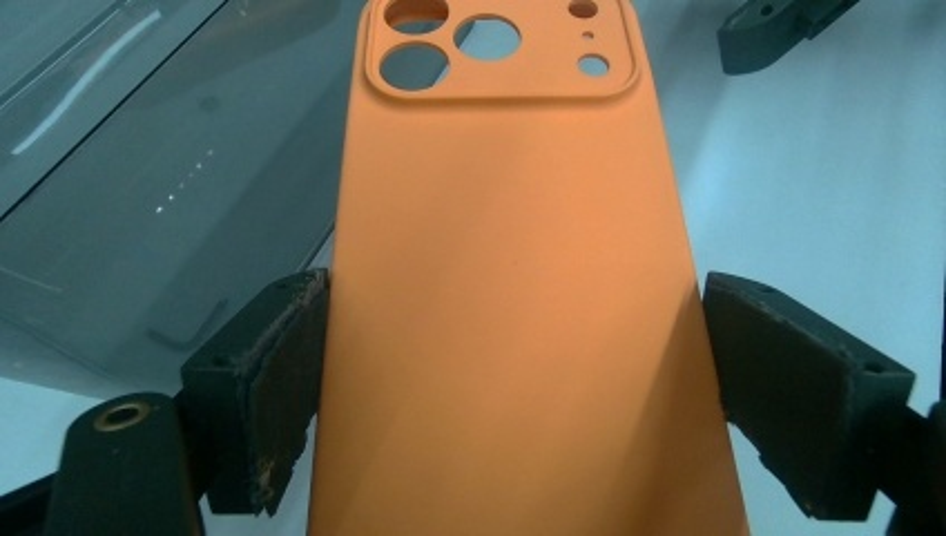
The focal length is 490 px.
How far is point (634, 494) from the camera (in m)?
0.07
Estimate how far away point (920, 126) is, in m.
0.22
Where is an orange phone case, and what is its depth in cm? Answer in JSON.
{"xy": [520, 416], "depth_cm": 7.8}
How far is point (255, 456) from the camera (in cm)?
6.2
